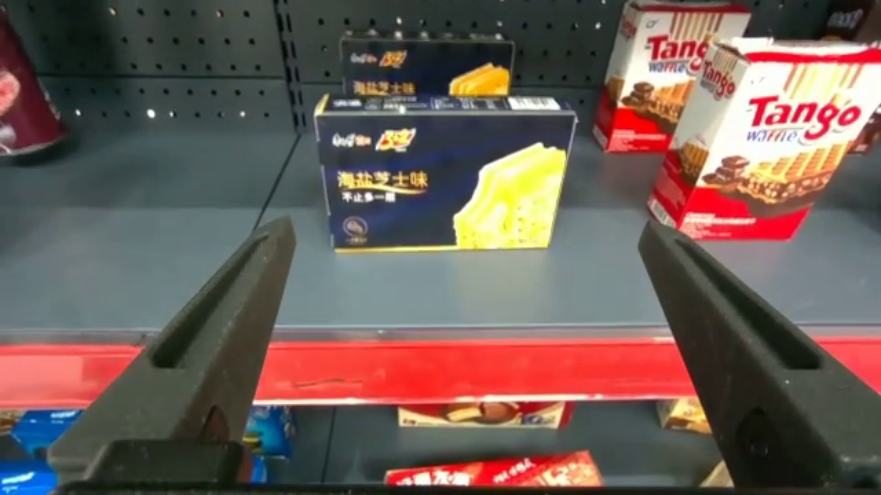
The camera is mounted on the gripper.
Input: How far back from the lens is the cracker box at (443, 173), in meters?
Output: Roughly 0.29 meters from the viewpoint.
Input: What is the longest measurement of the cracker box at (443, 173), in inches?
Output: About 6 inches.
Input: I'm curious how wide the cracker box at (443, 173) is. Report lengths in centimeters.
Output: roughly 10 centimeters
